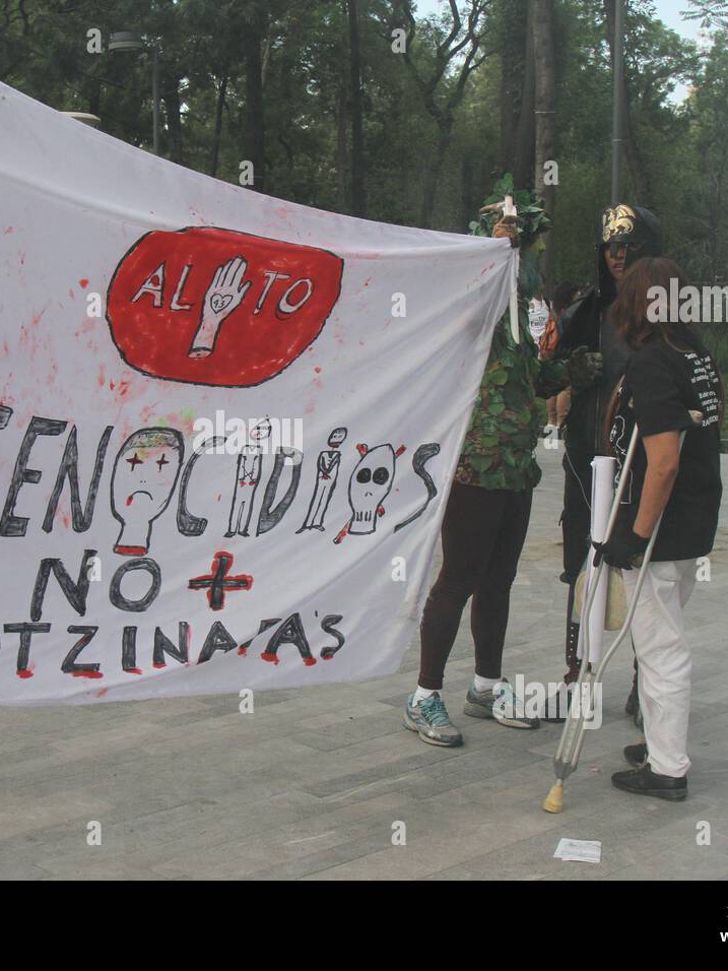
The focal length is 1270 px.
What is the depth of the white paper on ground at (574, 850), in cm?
416.0
